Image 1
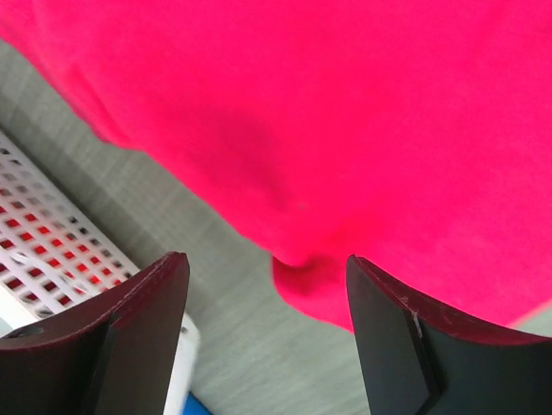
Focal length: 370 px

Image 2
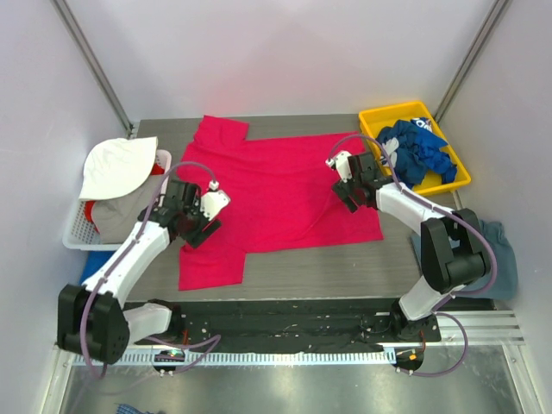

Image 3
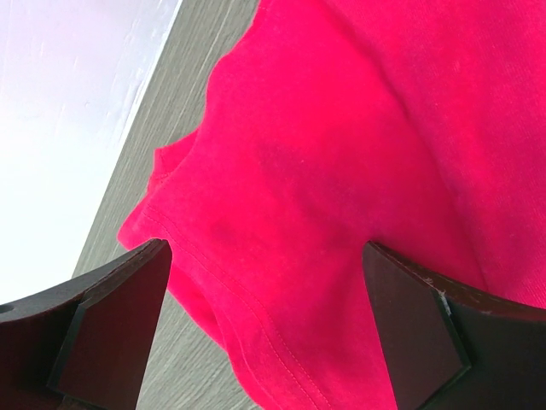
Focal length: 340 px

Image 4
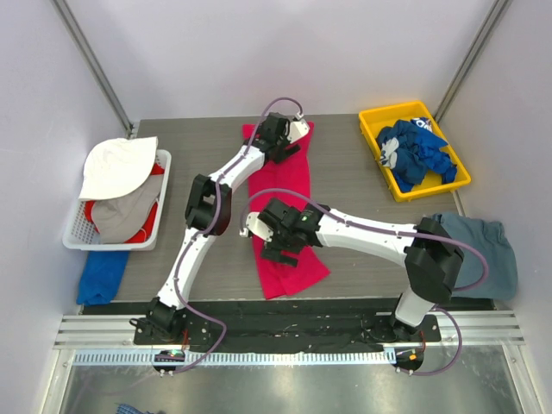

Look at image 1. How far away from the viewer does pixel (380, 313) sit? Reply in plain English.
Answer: Seen from the camera, pixel (380, 313) lies at a depth of 101 mm.
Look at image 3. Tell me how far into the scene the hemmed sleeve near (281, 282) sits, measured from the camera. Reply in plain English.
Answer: Seen from the camera, the hemmed sleeve near (281, 282) lies at a depth of 171 mm.
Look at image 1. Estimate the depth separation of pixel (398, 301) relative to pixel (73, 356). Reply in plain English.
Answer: Seen from the camera, pixel (398, 301) lies further off than pixel (73, 356) by about 30 mm.
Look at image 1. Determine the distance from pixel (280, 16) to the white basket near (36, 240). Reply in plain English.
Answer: The straight-line distance between pixel (280, 16) and the white basket near (36, 240) is 179 mm.
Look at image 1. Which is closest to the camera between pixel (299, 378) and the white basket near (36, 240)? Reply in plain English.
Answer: Between pixel (299, 378) and the white basket near (36, 240), the one more in the foreground is the white basket near (36, 240).
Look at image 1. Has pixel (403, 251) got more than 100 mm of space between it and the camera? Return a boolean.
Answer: true
